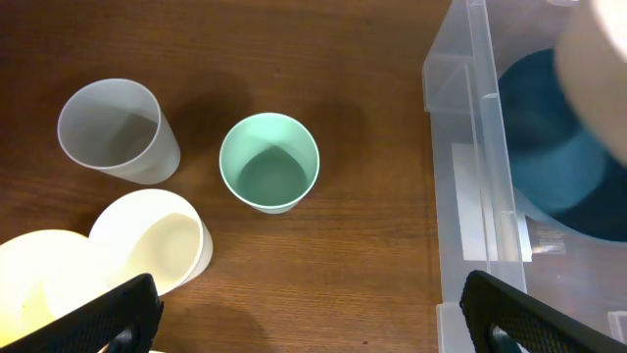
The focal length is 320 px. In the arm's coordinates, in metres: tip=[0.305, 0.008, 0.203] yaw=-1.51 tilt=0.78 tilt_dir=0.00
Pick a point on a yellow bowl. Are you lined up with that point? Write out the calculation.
Yellow bowl: at (34, 285)
Spot straight below the gripper: (298, 285)
Gap right in the image: about -0.235 m
Gap up in the image: about -0.004 m
Image right, in the arm's axes = (cos(yaw), sin(yaw)) = (cos(-1.51), sin(-1.51)) = (0.061, -0.998)
Image up, in the arm's axes = (-sin(yaw), cos(yaw)) = (0.998, 0.061)
Move = gap right * image right + gap up * image up = -0.235 * (0.061, -0.998) + (-0.004) * (0.998, 0.061) = (-0.018, 0.234) m
Goal = tip + move = (0.305, 0.008) + (-0.018, 0.234) = (0.287, 0.242) m
Length of the move = sqrt((-0.018)^2 + 0.234^2) = 0.235 m
Lined up (within 0.02 m)? 0.235 >= 0.02, so no
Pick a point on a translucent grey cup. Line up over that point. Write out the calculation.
Translucent grey cup: at (119, 128)
Spot straight below the gripper: (298, 285)
Gap right in the image: about -0.177 m
Gap up in the image: about 0.140 m
Image right, in the arm's axes = (cos(yaw), sin(yaw)) = (cos(-1.51), sin(-1.51)) = (0.061, -0.998)
Image up, in the arm's axes = (-sin(yaw), cos(yaw)) = (0.998, 0.061)
Move = gap right * image right + gap up * image up = -0.177 * (0.061, -0.998) + 0.140 * (0.998, 0.061) = (0.129, 0.185) m
Goal = tip + move = (0.305, 0.008) + (0.129, 0.185) = (0.434, 0.193) m
Length of the move = sqrt(0.129^2 + 0.185^2) = 0.226 m
Lined up to begin with (within 0.02 m)? 0.226 >= 0.02, so no
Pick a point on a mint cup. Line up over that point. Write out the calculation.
Mint cup: at (269, 162)
Spot straight below the gripper: (298, 285)
Gap right in the image: about -0.033 m
Gap up in the image: about 0.119 m
Image right, in the arm's axes = (cos(yaw), sin(yaw)) = (cos(-1.51), sin(-1.51)) = (0.061, -0.998)
Image up, in the arm's axes = (-sin(yaw), cos(yaw)) = (0.998, 0.061)
Move = gap right * image right + gap up * image up = -0.033 * (0.061, -0.998) + 0.119 * (0.998, 0.061) = (0.117, 0.040) m
Goal = tip + move = (0.305, 0.008) + (0.117, 0.040) = (0.422, 0.048) m
Length of the move = sqrt(0.117^2 + 0.040^2) = 0.124 m
Lined up to begin with (within 0.02 m)? 0.124 >= 0.02, so no
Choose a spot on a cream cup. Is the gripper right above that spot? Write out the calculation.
Cream cup: at (158, 240)
Spot straight below the gripper: (298, 285)
Gap right in the image: about -0.134 m
Gap up in the image: about 0.038 m
Image right, in the arm's axes = (cos(yaw), sin(yaw)) = (cos(-1.51), sin(-1.51)) = (0.061, -0.998)
Image up, in the arm's axes = (-sin(yaw), cos(yaw)) = (0.998, 0.061)
Move = gap right * image right + gap up * image up = -0.134 * (0.061, -0.998) + 0.038 * (0.998, 0.061) = (0.030, 0.136) m
Goal = tip + move = (0.305, 0.008) + (0.030, 0.136) = (0.335, 0.144) m
Length of the move = sqrt(0.030^2 + 0.136^2) = 0.139 m
Lined up (within 0.02 m)? 0.139 >= 0.02, so no
